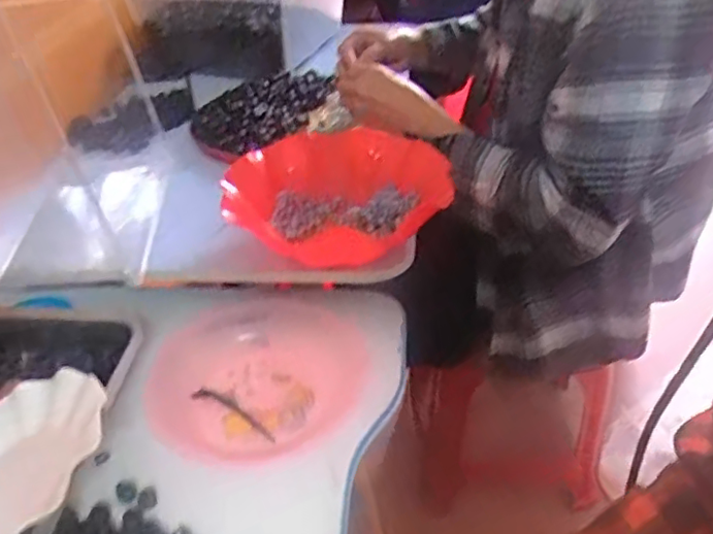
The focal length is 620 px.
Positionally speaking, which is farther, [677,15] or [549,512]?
[549,512]

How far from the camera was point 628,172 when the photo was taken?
2.063 feet

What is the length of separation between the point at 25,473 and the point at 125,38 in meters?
0.80

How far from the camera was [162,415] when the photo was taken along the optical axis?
0.55 metres

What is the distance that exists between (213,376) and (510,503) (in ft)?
2.44

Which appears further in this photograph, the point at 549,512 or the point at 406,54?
the point at 549,512

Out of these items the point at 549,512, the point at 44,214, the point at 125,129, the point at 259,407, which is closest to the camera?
the point at 259,407

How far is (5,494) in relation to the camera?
48.4cm

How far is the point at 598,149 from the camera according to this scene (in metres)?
0.62

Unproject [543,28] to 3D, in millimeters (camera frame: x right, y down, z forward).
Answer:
(198, -254, 663)

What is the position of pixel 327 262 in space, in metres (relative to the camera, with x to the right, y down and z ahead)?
(-0.028, -0.004, 0.594)

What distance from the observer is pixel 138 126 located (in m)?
0.91

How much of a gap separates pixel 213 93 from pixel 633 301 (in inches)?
27.69

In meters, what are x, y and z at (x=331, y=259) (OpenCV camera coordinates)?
(-0.024, -0.007, 0.593)

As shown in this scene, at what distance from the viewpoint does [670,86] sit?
0.59 m

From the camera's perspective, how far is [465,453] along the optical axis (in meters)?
1.06

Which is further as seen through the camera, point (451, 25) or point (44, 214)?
point (451, 25)

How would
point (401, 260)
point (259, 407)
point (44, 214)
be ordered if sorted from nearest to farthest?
point (259, 407)
point (401, 260)
point (44, 214)

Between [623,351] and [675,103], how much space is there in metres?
0.34

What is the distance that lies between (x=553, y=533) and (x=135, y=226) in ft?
2.96

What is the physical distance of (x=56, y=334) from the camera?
617 mm

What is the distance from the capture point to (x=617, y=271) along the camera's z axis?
2.561 feet

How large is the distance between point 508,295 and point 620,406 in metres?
0.50
